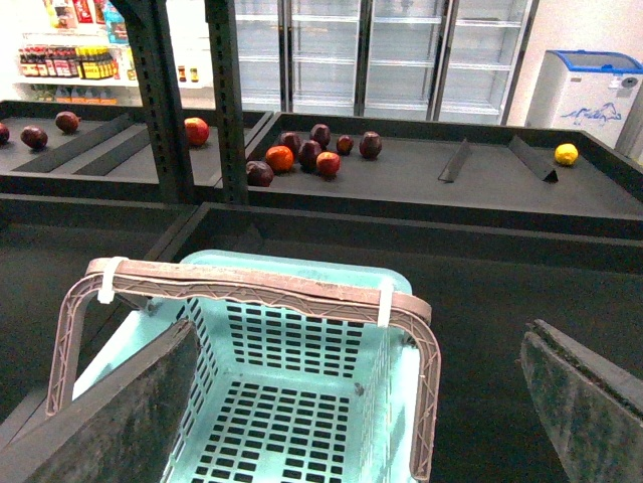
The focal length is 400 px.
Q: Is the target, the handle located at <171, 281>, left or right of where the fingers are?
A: left
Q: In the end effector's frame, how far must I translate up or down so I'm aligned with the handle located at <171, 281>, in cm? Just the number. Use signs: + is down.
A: 9.7
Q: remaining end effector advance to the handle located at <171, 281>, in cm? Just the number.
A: 16.1
